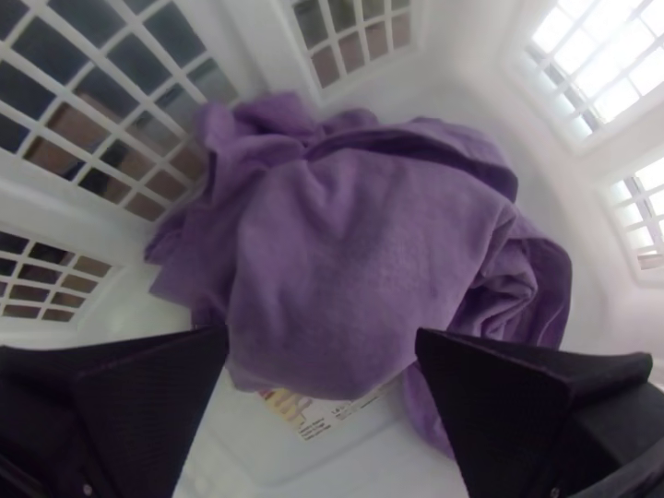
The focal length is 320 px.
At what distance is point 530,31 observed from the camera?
145 mm

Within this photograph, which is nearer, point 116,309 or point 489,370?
point 489,370

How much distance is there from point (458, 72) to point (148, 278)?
288 millimetres

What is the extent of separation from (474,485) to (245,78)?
204 millimetres

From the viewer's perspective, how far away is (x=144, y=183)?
165 mm

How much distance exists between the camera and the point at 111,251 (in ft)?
0.594

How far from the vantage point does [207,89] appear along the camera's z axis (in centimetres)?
14.4

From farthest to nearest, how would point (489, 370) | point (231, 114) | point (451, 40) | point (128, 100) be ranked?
1. point (451, 40)
2. point (231, 114)
3. point (128, 100)
4. point (489, 370)

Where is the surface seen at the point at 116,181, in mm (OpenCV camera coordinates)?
(-122, -39, 148)

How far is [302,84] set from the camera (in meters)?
0.183

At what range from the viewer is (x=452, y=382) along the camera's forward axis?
0.083m

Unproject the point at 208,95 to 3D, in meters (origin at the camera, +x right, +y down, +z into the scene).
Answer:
(-0.066, -0.083, 0.148)

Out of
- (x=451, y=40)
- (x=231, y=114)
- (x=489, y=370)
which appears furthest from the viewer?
(x=451, y=40)

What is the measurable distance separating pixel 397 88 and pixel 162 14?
6.69 inches

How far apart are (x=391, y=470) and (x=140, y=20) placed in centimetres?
29.8

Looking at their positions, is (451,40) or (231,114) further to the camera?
(451,40)

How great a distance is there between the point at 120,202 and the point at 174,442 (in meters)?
0.153

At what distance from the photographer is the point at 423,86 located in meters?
0.212

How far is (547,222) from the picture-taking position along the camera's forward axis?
0.656ft

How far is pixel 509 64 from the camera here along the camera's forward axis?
0.178m

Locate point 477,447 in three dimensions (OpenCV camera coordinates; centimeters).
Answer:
(4.0, 5.3, 6.7)

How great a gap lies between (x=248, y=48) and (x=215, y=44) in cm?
2.0

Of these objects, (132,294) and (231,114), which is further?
(132,294)
